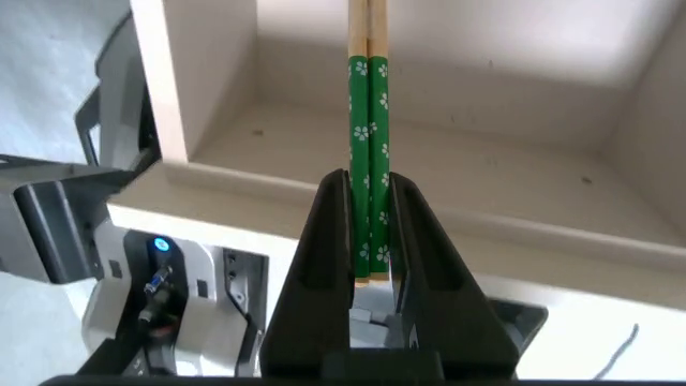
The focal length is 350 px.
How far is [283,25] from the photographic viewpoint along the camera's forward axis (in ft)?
0.99

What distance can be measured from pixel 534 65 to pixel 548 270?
0.618 feet

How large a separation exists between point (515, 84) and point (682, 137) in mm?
120

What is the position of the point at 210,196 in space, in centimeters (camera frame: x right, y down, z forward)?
(-8.1, 0.1, 21.3)

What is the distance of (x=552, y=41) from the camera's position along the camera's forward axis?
28.4cm

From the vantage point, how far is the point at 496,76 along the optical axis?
0.30 metres

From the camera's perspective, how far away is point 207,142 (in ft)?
0.82

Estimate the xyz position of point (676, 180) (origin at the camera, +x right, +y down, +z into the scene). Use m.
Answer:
(0.223, -0.010, 0.229)

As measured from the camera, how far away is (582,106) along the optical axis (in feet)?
0.99

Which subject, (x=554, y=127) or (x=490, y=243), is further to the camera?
(x=554, y=127)

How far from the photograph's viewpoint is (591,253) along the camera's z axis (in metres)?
0.21

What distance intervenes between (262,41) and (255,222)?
0.622 ft

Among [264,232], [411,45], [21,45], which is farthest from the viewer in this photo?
[21,45]

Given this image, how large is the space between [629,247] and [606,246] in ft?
0.04

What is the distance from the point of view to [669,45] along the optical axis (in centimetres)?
25.4

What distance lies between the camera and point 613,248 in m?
0.20

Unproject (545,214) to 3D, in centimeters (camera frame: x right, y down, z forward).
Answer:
(12.8, 1.3, 21.8)

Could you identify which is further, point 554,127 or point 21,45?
point 21,45

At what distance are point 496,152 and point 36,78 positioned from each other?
0.98 m

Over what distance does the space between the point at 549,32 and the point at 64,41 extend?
886 millimetres

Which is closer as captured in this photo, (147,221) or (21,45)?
(147,221)

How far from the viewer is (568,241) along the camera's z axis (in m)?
0.21

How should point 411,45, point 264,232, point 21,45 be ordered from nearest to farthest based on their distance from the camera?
1. point 264,232
2. point 411,45
3. point 21,45
